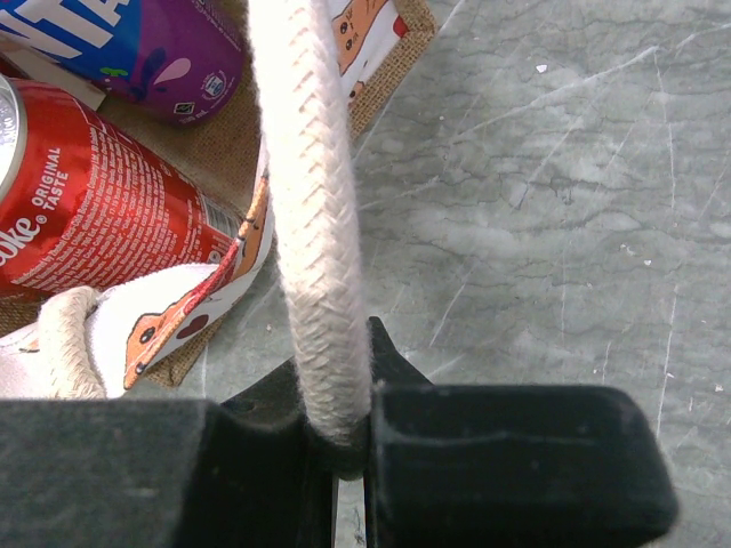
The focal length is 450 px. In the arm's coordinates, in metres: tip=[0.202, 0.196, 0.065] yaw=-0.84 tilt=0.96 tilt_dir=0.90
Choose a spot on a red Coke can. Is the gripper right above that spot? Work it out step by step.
Red Coke can: pixel (97, 214)
Spot straight below the gripper: (396, 314)
Offset right in the image ≈ -0.068 m
Offset up in the image ≈ 0.032 m
Image right, in the arm's axes = (cos(yaw), sin(yaw)) = (cos(-0.84), sin(-0.84)) = (0.667, -0.745)
Image up, in the arm's axes = (-sin(yaw), cos(yaw)) = (0.745, 0.667)
Move = offset right × image right + offset up × image up = -0.068 × (0.667, -0.745) + 0.032 × (0.745, 0.667) = (-0.022, 0.072) m
Target = tip + move = (0.202, 0.196) + (-0.022, 0.072) = (0.180, 0.268) m
Distance to move = √((-0.022)² + 0.072²) = 0.075 m
Lined up (within 0.02 m)? 0.075 ≥ 0.02, so no
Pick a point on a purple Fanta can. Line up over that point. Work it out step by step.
Purple Fanta can: pixel (168, 56)
Spot straight below the gripper: (396, 314)
Offset right in the image ≈ -0.084 m
Offset up in the image ≈ 0.106 m
Image right, in the arm's axes = (cos(yaw), sin(yaw)) = (cos(-0.84), sin(-0.84)) = (0.667, -0.745)
Image up, in the arm's axes = (-sin(yaw), cos(yaw)) = (0.745, 0.667)
Move = offset right × image right + offset up × image up = -0.084 × (0.667, -0.745) + 0.106 × (0.745, 0.667) = (0.023, 0.133) m
Target = tip + move = (0.202, 0.196) + (0.023, 0.133) = (0.225, 0.329) m
Distance to move = √(0.023² + 0.133²) = 0.135 m
Lined up before moving (within 0.02 m)? 0.135 ≥ 0.02, so no
